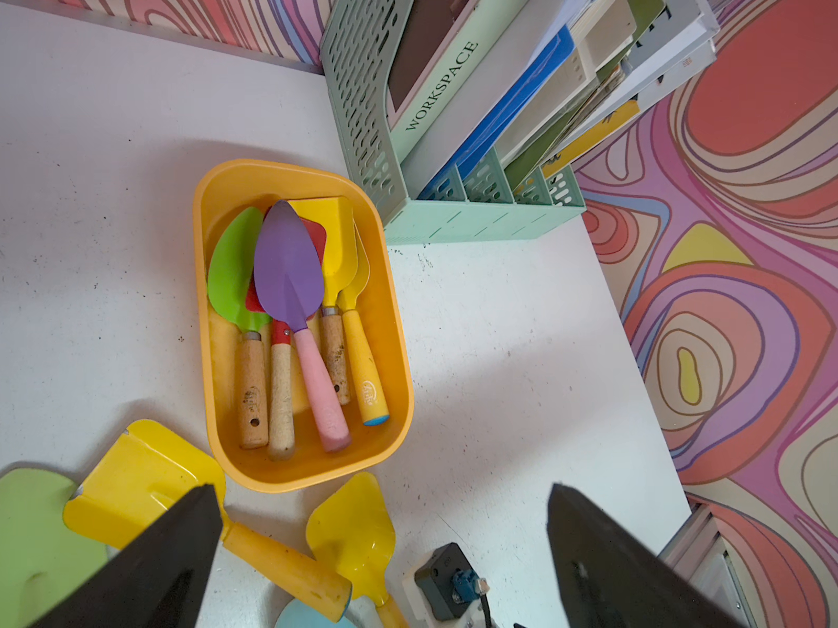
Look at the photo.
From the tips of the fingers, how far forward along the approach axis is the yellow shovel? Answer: 13.1 centimetres.
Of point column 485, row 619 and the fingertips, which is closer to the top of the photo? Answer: The fingertips are closer to the top edge than point column 485, row 619.
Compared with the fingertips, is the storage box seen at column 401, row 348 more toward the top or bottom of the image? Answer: The storage box seen at column 401, row 348 is closer to the top edge than the fingertips.
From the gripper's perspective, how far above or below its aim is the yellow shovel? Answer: A correction of 21.1 centimetres down.
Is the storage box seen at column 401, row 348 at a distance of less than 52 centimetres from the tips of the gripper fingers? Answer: Yes.
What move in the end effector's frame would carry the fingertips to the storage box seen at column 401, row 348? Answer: Move the gripper 1.9 centimetres right, 8.5 centimetres down and 20.5 centimetres forward.
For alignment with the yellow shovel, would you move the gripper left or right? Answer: Left, judging by the image.
